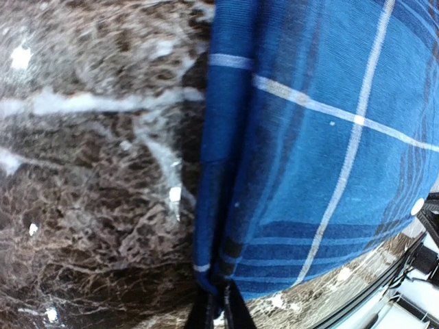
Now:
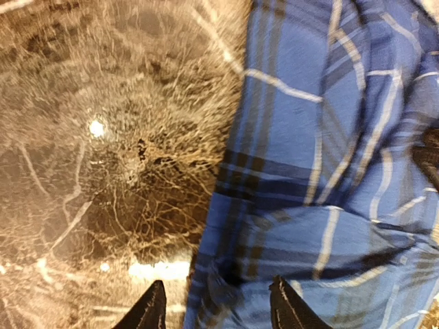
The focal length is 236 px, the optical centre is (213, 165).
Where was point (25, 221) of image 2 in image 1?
out of view
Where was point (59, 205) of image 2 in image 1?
out of view
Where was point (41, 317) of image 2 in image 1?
out of view
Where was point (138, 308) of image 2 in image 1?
on the gripper
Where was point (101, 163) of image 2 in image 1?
out of view
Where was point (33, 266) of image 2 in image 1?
out of view
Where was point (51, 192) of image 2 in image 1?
out of view
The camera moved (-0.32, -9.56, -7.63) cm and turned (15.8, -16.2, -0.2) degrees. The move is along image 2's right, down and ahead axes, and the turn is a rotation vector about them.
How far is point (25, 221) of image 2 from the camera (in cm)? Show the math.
Same point in image 1: out of view, so can't triangulate
Depth by eye ≈ 11.4 cm
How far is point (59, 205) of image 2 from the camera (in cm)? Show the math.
Same point in image 1: out of view, so can't triangulate
Depth by eye ≈ 11.9 cm
